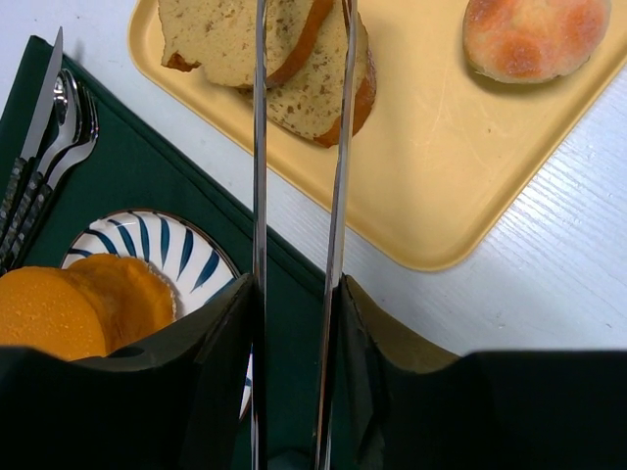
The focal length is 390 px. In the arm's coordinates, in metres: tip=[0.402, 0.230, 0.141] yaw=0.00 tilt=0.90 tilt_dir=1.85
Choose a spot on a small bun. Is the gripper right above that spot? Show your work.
Small bun: pixel (519, 41)
Spot straight below the gripper: (362, 259)
Error right in the picture: about 0.089 m
Error up in the picture: about 0.116 m
Picture right, in the arm's axes = (cos(yaw), sin(yaw)) = (cos(0.00), sin(0.00)) = (1.000, 0.000)
Picture up, in the arm's axes = (-sin(yaw), cos(yaw)) = (0.000, 1.000)
Move = error right * picture right + error up * picture up = 0.089 * (1.000, 0.000) + 0.116 * (0.000, 1.000) = (0.089, 0.116) m
Target = tip + move = (0.402, 0.230) + (0.089, 0.116) = (0.491, 0.346) m
Distance to move = sqrt(0.089^2 + 0.116^2) = 0.146 m
Lined up (within 0.02 m)? 0.146 >= 0.02, so no
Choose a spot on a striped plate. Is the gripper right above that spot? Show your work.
Striped plate: pixel (177, 249)
Spot straight below the gripper: (362, 259)
Error right in the picture: about -0.141 m
Error up in the picture: about 0.004 m
Picture right, in the arm's axes = (cos(yaw), sin(yaw)) = (cos(0.00), sin(0.00)) = (1.000, 0.000)
Picture up, in the arm's axes = (-sin(yaw), cos(yaw)) = (0.000, 1.000)
Move = error right * picture right + error up * picture up = -0.141 * (1.000, 0.000) + 0.004 * (0.000, 1.000) = (-0.141, 0.004) m
Target = tip + move = (0.402, 0.230) + (-0.141, 0.004) = (0.261, 0.234) m
Distance to move = sqrt((-0.141)^2 + 0.004^2) = 0.141 m
Lined up (within 0.02 m)? 0.141 >= 0.02, so no
